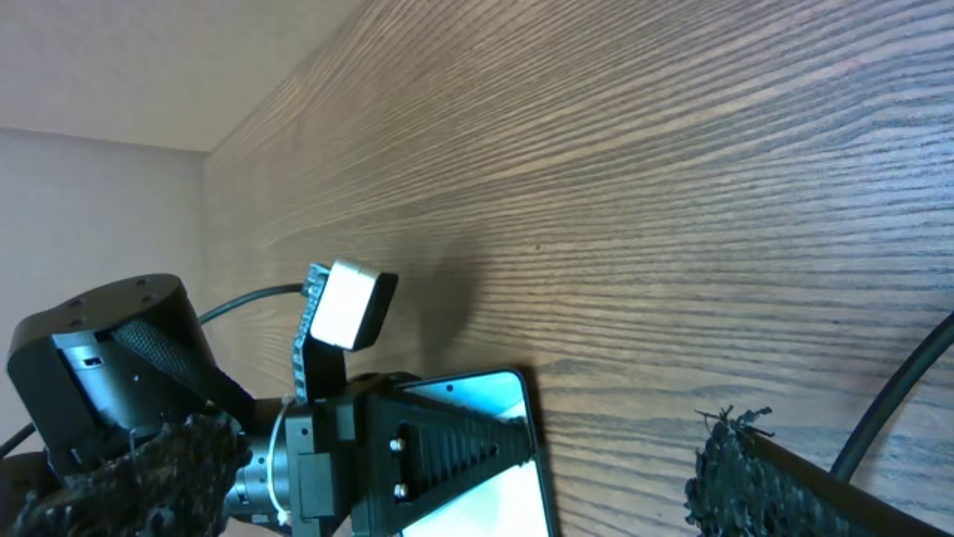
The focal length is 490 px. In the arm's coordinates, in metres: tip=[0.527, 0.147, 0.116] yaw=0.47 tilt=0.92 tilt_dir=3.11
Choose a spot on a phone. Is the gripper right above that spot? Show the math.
Phone: pixel (507, 391)
Where the gripper would land: (729, 354)
Error right in the image ~ -0.106 m
Error up in the image ~ -0.036 m
Image right, in the arm's axes = (cos(yaw), sin(yaw)) = (cos(0.47), sin(0.47)) = (0.892, 0.453)
Image up, in the arm's axes = (-sin(yaw), cos(yaw)) = (-0.453, 0.892)
Move = error right * image right + error up * image up = -0.106 * (0.892, 0.453) + (-0.036) * (-0.453, 0.892) = (-0.078, -0.080) m
Goal = tip + move = (0.527, 0.147) + (-0.078, -0.080) = (0.449, 0.067) m
Length of the move = sqrt((-0.078)**2 + (-0.080)**2) = 0.112 m
Lined up (within 0.02 m)? 0.112 >= 0.02, so no
